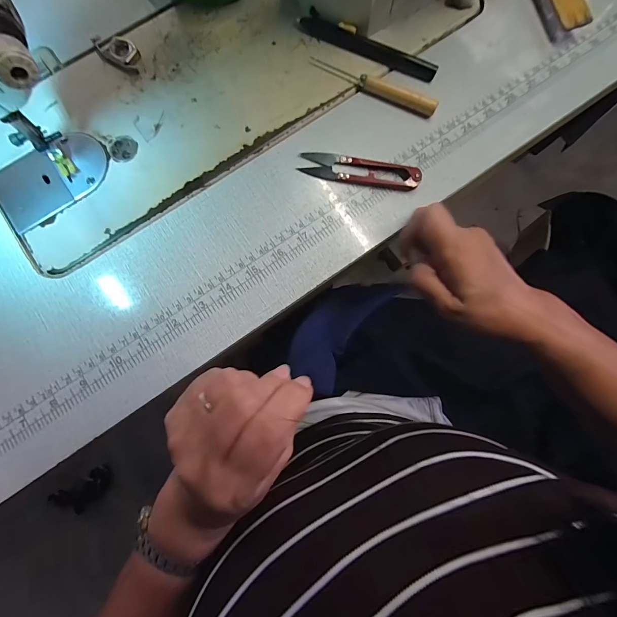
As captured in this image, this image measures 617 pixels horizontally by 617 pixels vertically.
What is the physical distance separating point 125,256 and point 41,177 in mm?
106

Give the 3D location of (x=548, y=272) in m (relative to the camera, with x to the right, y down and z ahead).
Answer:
(0.492, -0.074, 0.692)

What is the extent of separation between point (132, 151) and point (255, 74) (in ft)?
0.430

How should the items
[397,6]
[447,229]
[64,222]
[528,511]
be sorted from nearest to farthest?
[528,511] → [447,229] → [64,222] → [397,6]

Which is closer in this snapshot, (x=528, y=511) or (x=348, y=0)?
(x=528, y=511)

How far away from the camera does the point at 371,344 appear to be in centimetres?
54.2

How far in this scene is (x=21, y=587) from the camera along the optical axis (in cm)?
99.3

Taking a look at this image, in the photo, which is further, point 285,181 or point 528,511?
point 285,181

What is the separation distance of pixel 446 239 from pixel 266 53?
240 millimetres

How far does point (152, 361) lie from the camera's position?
0.244 m

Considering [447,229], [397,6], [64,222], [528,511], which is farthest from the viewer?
[397,6]

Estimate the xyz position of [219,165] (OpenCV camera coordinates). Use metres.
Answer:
(-0.078, -0.124, 0.275)

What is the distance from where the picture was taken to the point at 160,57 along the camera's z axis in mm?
289

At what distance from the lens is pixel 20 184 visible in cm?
26.3

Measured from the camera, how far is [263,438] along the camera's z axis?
0.454ft

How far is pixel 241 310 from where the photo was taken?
0.837 ft

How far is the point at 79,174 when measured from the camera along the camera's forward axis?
0.267m

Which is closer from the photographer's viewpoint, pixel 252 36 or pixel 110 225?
pixel 110 225

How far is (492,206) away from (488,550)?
1194 millimetres

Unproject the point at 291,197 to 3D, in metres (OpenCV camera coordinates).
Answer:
(-0.016, -0.094, 0.273)

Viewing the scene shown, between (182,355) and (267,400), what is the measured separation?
0.407 feet

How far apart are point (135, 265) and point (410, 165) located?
9.78 inches

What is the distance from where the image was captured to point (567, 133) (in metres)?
0.582
